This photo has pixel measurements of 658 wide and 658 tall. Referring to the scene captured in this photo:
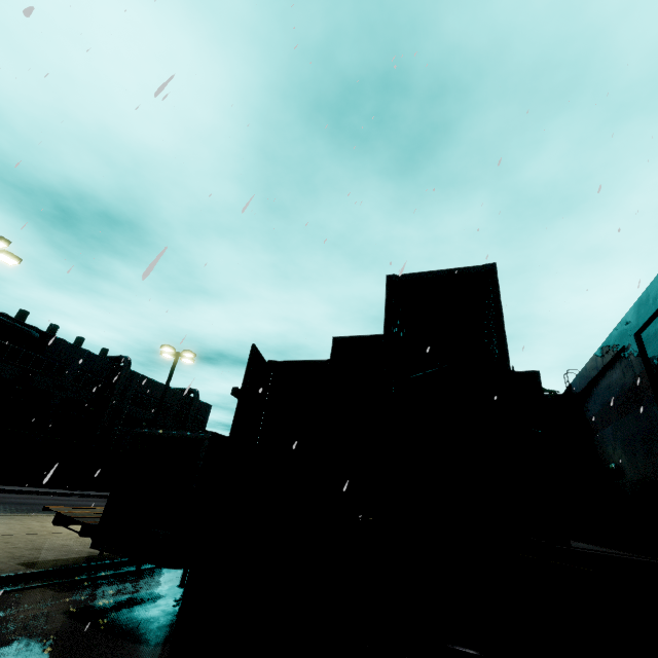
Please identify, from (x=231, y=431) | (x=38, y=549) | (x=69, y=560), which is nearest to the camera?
(x=231, y=431)

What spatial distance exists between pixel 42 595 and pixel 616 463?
22204 millimetres

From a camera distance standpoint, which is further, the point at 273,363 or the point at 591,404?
the point at 591,404

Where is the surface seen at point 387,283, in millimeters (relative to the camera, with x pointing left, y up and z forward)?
(-1466, 1155, 8305)

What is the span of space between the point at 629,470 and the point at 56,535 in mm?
24693

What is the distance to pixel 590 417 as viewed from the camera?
730 inches

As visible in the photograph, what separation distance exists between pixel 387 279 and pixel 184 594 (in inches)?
304

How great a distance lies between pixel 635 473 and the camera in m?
14.1

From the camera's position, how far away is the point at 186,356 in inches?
840

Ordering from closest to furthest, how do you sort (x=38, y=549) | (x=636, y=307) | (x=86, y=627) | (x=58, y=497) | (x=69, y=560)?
(x=86, y=627), (x=69, y=560), (x=38, y=549), (x=636, y=307), (x=58, y=497)

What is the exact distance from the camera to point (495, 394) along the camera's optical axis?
5.34 m

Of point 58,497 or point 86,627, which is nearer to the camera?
point 86,627

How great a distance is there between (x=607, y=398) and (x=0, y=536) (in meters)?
26.6

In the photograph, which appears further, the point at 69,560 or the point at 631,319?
the point at 631,319

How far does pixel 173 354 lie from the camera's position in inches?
848

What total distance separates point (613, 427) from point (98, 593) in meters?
21.2

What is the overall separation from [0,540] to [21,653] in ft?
29.3

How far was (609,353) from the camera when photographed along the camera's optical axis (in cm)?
1538

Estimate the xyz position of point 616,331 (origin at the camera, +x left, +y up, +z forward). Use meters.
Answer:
(-12.74, -0.11, 14.59)

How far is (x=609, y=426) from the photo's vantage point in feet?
53.5

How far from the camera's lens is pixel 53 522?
32.2 feet

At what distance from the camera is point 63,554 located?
10.8m

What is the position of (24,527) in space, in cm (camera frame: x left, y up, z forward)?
(1300, -848, 1403)
